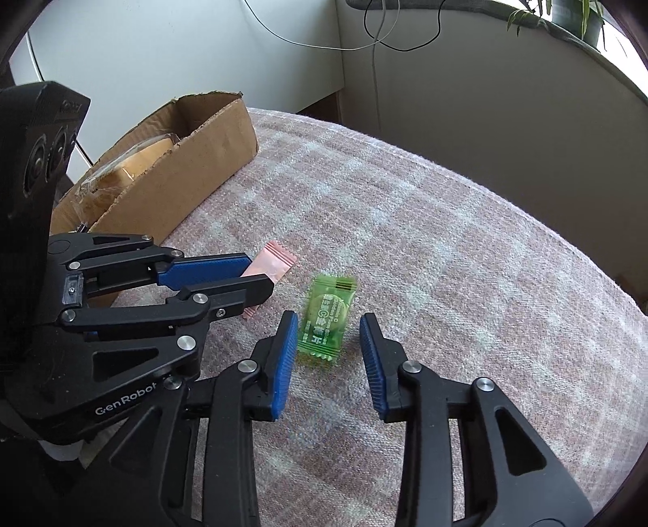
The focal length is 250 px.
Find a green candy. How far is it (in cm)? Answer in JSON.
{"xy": [327, 320], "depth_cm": 12.6}
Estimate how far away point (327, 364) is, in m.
0.120
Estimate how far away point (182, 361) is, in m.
0.069
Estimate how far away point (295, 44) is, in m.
0.391
